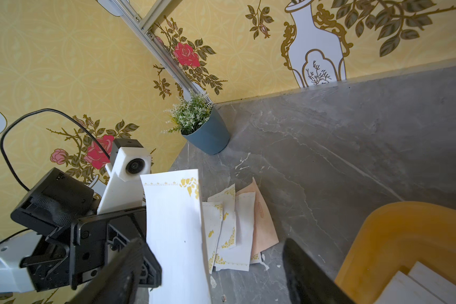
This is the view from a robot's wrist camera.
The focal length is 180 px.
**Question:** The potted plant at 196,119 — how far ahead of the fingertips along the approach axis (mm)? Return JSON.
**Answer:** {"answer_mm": 433}

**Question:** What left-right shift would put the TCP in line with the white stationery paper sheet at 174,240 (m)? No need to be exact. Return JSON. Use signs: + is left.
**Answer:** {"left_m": 0.03}

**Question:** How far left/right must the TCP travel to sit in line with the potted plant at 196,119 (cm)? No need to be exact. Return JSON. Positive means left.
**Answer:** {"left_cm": 4}

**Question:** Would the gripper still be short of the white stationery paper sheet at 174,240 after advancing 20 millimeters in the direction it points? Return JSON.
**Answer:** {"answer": true}

